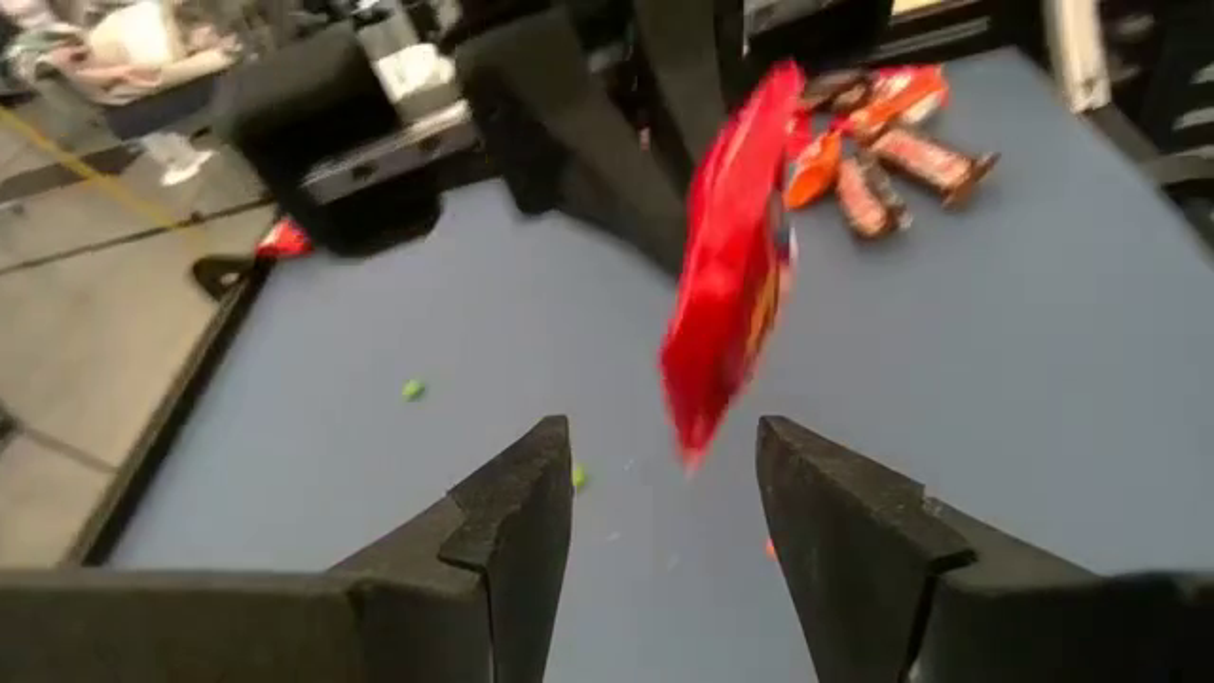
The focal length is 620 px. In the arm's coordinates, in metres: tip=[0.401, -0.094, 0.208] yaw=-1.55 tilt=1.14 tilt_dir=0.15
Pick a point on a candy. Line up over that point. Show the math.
Candy: at (731, 266)
Where the gripper would land: (668, 454)
Error right in the picture ≈ 0.017 m
Error up in the picture ≈ 0.016 m
Picture right, in the arm's axes = (cos(yaw), sin(yaw)) = (cos(-1.55), sin(-1.55)) = (0.021, -1.000)
Picture up, in the arm's axes = (-sin(yaw), cos(yaw)) = (1.000, 0.021)
Move = error right · picture right + error up · picture up = 0.017 · (0.021, -1.000) + 0.016 · (1.000, 0.021) = (0.016, -0.017) m
Goal = tip + move = (0.401, -0.094) + (0.016, -0.017) = (0.417, -0.111) m
Length of the move = √(0.016² + (-0.017)²) = 0.023 m
Lined up to begin with (within 0.02 m)? 0.023 ≥ 0.02, so no
